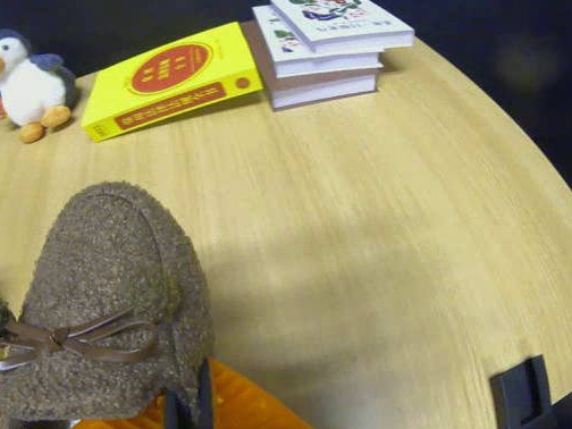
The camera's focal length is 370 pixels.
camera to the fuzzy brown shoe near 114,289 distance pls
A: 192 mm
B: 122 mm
B: 122 mm
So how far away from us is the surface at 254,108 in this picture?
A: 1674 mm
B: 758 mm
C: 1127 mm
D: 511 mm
D: 511 mm
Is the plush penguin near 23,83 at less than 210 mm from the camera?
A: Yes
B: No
B: No
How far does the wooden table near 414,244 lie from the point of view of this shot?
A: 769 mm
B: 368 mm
B: 368 mm
